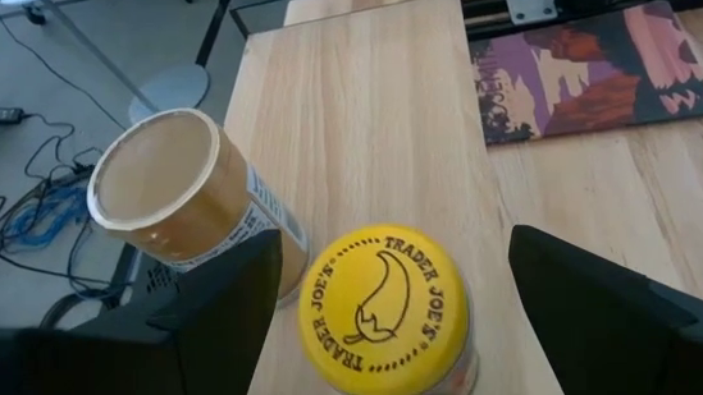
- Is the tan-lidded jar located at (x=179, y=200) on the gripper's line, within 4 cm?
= no
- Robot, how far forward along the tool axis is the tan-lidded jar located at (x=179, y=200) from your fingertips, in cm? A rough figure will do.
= 4
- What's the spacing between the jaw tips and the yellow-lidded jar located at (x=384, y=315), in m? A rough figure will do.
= 0.02
